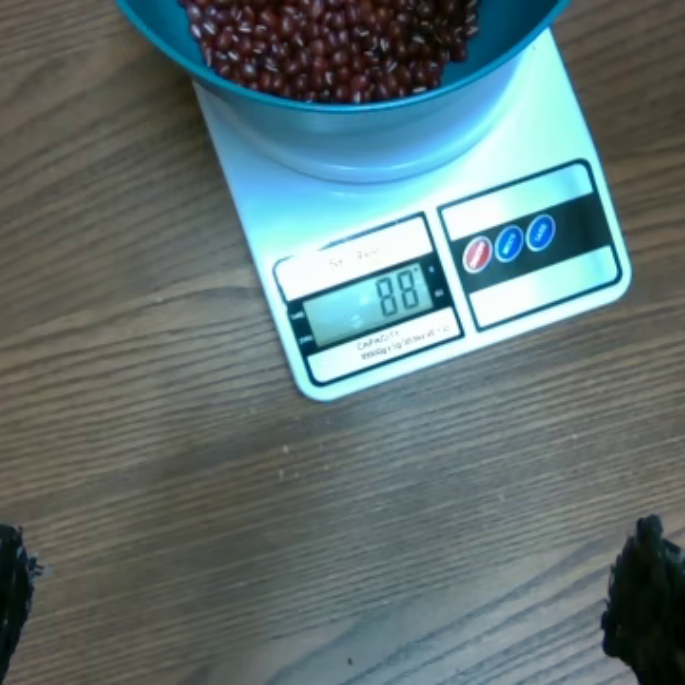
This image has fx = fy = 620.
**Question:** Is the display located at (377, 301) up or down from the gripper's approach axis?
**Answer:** Down

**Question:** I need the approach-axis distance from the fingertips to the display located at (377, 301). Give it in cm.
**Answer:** 17.2 cm

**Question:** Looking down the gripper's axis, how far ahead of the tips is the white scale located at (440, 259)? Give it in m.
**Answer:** 0.180 m

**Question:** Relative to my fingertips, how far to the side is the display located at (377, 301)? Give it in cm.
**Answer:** Right: 2.0 cm

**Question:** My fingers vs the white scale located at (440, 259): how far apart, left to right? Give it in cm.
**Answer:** Right: 4.6 cm

